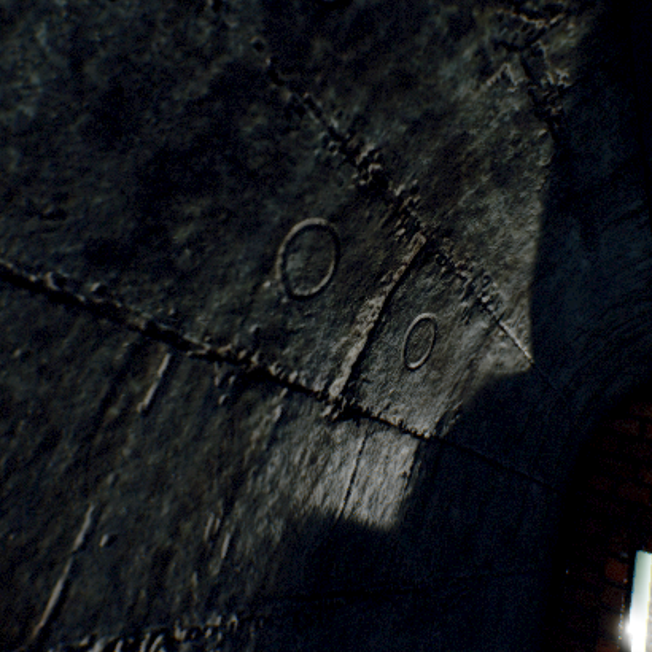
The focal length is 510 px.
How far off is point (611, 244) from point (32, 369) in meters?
1.30

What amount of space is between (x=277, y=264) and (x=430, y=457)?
72 cm

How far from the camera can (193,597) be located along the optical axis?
741 mm

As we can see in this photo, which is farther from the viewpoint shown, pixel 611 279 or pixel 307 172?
pixel 611 279

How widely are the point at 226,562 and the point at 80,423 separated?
1.06ft

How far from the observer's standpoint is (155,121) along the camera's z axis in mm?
531

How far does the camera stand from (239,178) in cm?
62

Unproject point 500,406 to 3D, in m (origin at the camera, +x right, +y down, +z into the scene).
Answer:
(0.52, 0.23, 1.49)

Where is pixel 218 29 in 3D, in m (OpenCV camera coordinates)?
(-0.11, -0.31, 0.52)

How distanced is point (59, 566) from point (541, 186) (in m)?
0.98

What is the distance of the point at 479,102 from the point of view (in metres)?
0.77

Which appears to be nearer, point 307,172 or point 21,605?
point 21,605

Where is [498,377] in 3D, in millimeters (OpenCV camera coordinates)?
(492, 140, 1408)

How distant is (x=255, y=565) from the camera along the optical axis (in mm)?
825

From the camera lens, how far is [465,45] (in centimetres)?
68

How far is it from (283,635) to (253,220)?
26.5 inches

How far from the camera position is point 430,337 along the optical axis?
107 cm

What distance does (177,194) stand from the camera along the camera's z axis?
1.89 feet

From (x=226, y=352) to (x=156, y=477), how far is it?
0.16 metres

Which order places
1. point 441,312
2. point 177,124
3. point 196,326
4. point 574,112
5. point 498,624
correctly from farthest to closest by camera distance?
point 498,624 → point 441,312 → point 574,112 → point 196,326 → point 177,124

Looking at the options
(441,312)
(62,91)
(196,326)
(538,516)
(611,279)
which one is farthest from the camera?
(538,516)

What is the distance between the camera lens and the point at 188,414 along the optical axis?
26.6 inches

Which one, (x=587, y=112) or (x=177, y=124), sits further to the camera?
(x=587, y=112)
